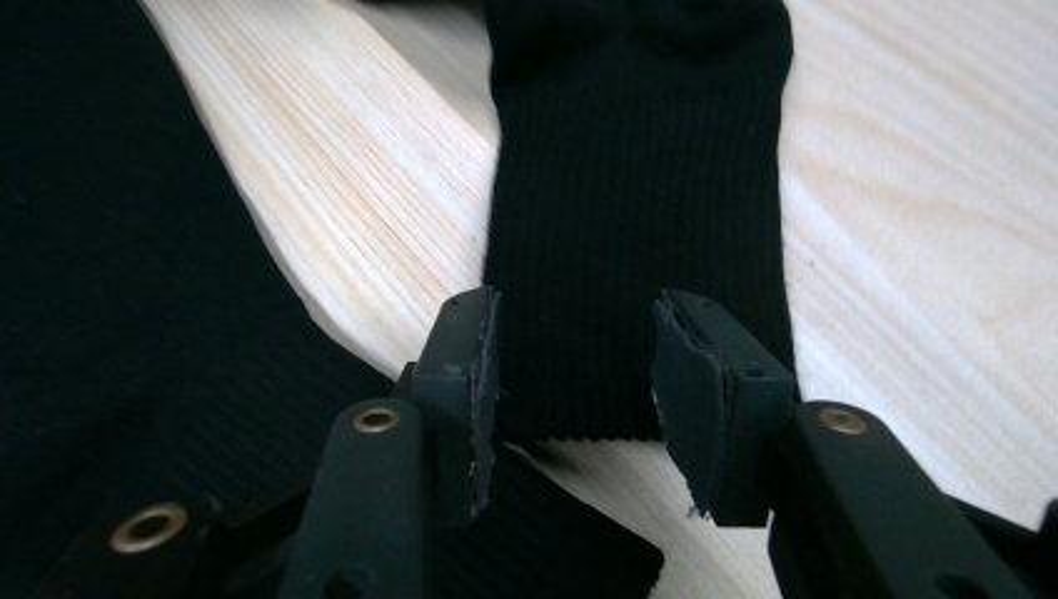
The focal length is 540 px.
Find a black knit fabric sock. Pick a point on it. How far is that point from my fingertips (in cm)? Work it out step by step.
Where the fingertips would meet: at (571, 330), depth ≈ 11.2 cm
Black knit fabric sock: at (637, 81), depth ≈ 14.9 cm
Ahead = object depth − fingertip depth = 14.9 − 11.2 = 3.7 cm
Right of the fingertips ≈ 2.1 cm
Down from the fingertips ≈ -6.7 cm
Total distance = √(ahead² + right² + down²) = √(3.7² + 2.1² + (-6.7)²) = 7.9 cm
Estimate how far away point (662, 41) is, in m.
0.156
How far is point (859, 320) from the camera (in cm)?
13.1
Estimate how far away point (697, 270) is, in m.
0.120
